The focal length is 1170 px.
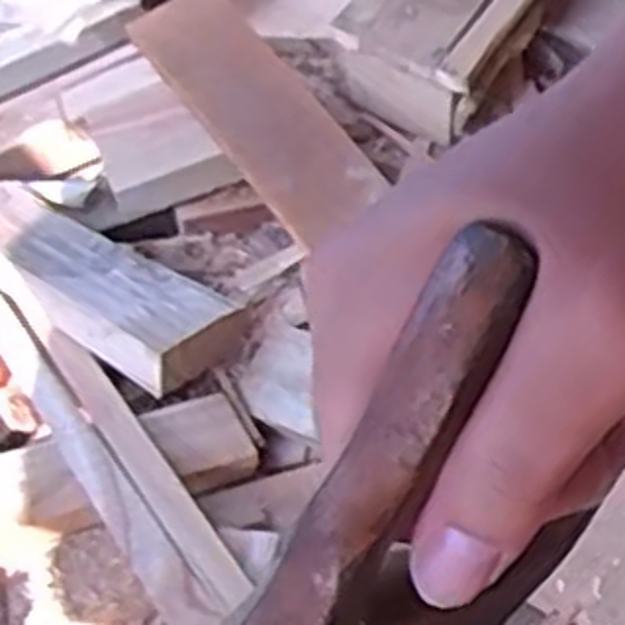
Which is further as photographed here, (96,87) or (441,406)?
(96,87)

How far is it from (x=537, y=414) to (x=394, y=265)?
4.2 cm

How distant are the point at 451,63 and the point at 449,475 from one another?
1063mm

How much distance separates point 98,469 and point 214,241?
1.118ft

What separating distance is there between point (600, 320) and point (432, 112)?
108.1 centimetres

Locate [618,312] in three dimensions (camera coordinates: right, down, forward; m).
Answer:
(0.056, 0.000, 0.211)

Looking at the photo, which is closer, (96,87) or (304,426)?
(304,426)

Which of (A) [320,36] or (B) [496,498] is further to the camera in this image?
(A) [320,36]

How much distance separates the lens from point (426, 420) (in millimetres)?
224

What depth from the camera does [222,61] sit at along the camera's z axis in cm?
140.2

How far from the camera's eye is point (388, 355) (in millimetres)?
234

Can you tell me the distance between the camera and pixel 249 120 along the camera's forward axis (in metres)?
1.34

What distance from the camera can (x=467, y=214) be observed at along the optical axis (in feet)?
0.75

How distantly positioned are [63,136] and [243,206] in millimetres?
285

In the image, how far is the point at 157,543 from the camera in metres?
0.95

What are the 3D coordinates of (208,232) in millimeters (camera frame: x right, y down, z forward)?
(-112, -87, 1292)

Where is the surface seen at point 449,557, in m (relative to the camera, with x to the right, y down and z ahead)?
(0.028, 0.049, 0.234)

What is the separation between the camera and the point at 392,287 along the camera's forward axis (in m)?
0.23

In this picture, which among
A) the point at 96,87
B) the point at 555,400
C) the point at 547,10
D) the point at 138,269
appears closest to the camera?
the point at 555,400

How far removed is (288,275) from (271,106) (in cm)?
26.0

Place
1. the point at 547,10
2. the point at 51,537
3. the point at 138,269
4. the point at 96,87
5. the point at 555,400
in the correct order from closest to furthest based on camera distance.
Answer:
the point at 555,400 < the point at 51,537 < the point at 138,269 < the point at 547,10 < the point at 96,87

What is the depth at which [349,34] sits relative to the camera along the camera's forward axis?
4.165 ft

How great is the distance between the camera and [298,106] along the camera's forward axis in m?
1.41
